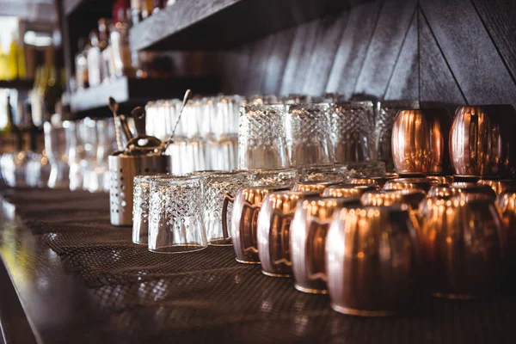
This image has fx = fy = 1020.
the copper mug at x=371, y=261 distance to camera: 99.0 centimeters
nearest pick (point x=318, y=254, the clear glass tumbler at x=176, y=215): Point x=318, y=254
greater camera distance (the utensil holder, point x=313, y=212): The utensil holder
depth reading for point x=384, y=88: 164.9 centimeters
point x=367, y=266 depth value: 99.0 centimeters
